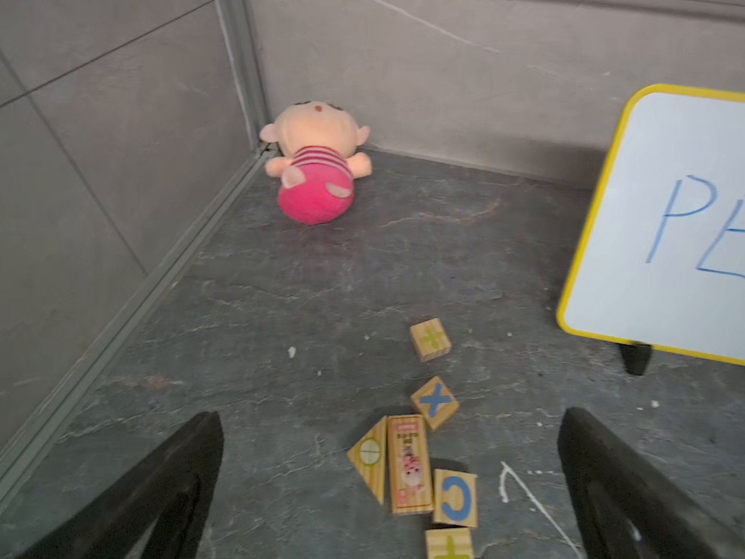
lateral and vertical TCP move to the block at (411,490):
Right: 0.01 m and down: 0.18 m.
the whiteboard at (734,251) lateral displacement relative to the gripper:
Right: 0.28 m.
depth to the block at (411,490):
0.25 m.
fingers to the whiteboard at (734,251) forward along the tool axis:
0.19 m.
